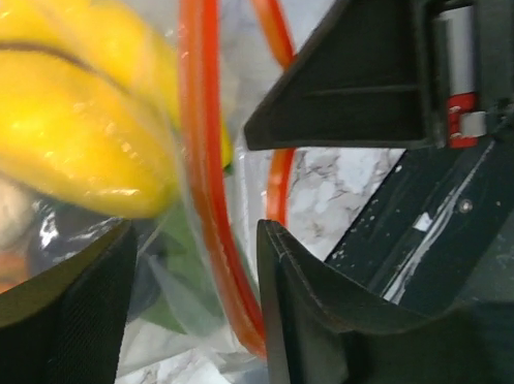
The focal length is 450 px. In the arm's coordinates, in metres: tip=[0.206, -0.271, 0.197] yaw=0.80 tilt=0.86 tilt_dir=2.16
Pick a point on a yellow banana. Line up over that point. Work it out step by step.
Yellow banana: at (55, 117)
Where the gripper would land: (165, 205)
Gap right in the picture ≈ -0.052 m
Gap up in the picture ≈ 0.043 m
Picture right, in the arm's axes = (cos(yaw), sin(yaw)) = (cos(0.80), sin(0.80)) = (0.697, 0.717)
Picture up, in the arm's axes = (-sin(yaw), cos(yaw)) = (-0.717, 0.697)
Move = gap right × picture right + gap up × picture up = -0.052 × (0.697, 0.717) + 0.043 × (-0.717, 0.697) = (-0.067, -0.007) m
New position = tip + move = (0.206, -0.271) + (-0.067, -0.007) = (0.139, -0.278) m
Distance to move = √((-0.067)² + (-0.007)²) = 0.067 m
Already lined up (within 0.02 m)? 0.067 ≥ 0.02, so no
